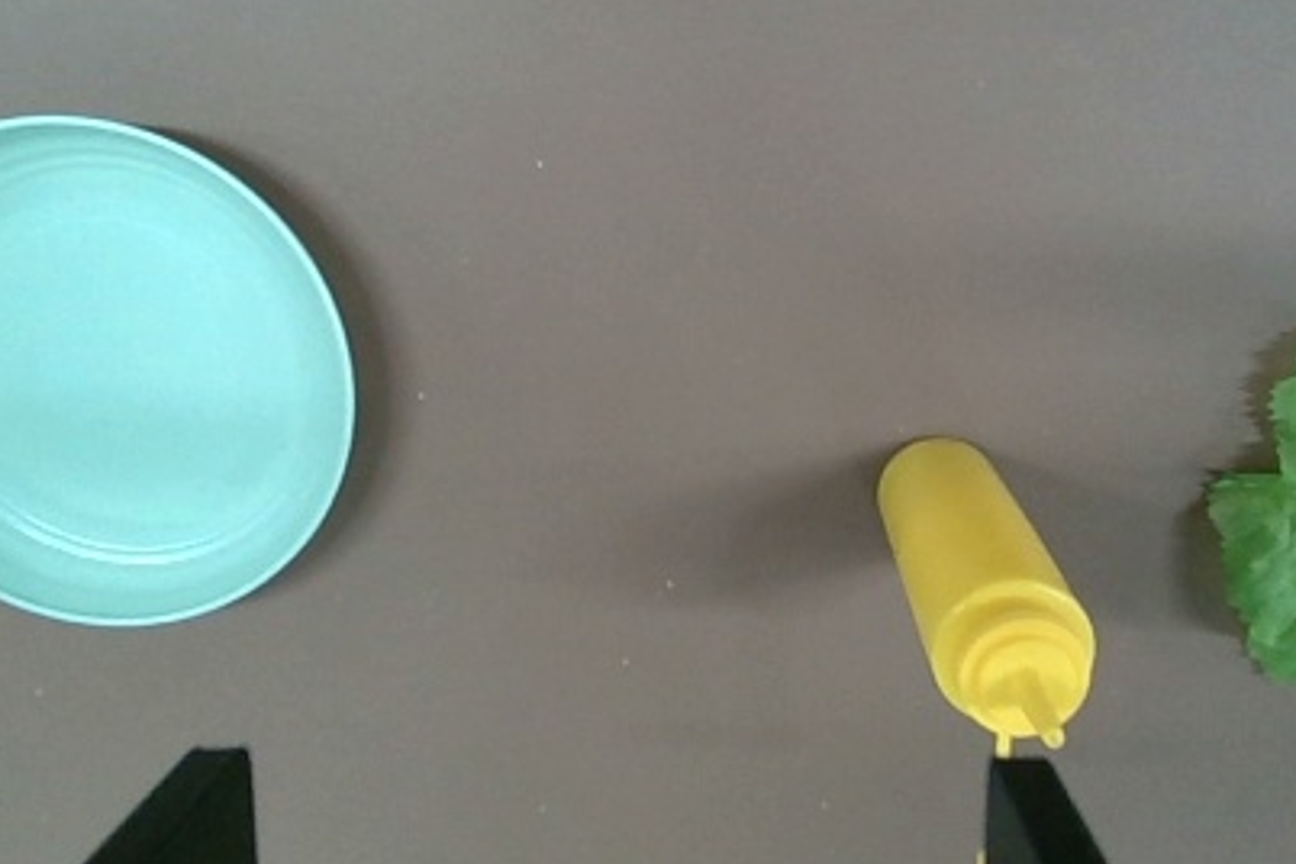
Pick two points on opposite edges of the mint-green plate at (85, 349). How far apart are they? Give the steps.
Real size ≈ 19.7 cm
Opposite edges: (87, 120), (87, 620)
Size in pixels = 620 - 120 = 500 px
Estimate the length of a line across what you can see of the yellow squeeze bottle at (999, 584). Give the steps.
Real size ≈ 4.7 cm
Opposite edges: (919, 633), (1049, 555)
Size in pixels = sqrt((1049 - 919)^2 + (633 - 555)^2) = 152 px
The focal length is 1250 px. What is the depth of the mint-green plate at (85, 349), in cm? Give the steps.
Depth = focal length * real size / size in pixels = 1250 * 19.7 / 500 = 49.2 cm
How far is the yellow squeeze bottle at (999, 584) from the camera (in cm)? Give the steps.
Depth = focal length * real size / size in pixels = 1250 * 4.7 / 152 = 38.7 cm
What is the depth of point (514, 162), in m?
0.464
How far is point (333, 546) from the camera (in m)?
0.505
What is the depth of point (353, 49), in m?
0.454
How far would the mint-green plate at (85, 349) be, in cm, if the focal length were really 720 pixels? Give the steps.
Depth = focal length * real size / size in pixels = 720 * 19.7 / 500 = 28.4 cm
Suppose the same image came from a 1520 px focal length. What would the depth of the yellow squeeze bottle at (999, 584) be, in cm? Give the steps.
Depth = focal length * real size / size in pixels = 1520 * 4.7 / 152 = 47.0 cm
